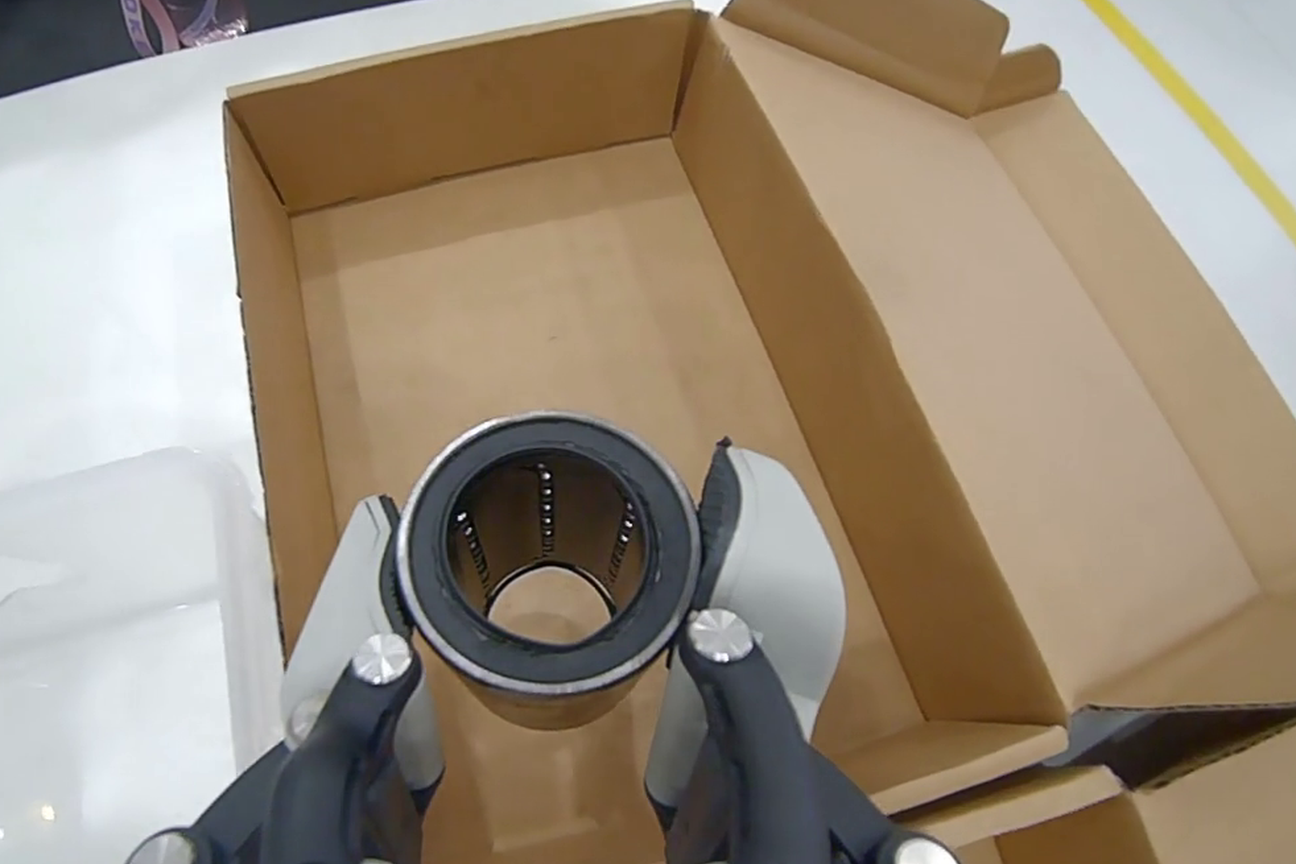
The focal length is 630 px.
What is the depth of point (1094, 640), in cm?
18.6
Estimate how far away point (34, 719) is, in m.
0.24
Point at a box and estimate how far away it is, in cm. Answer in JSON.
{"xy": [544, 265], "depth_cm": 30.1}
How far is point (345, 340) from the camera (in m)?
0.29
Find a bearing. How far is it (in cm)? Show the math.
Position in the image: (544, 656)
Endpoints: (443, 451), (653, 661)
Size in pixels = √((653 - 443)² + (661 - 451)²) = 297 px
Actual size ≈ 5.2 cm
Depth = focal length · actual size / size in pixels = 630 · 5.2 / 297 = 11.0 cm
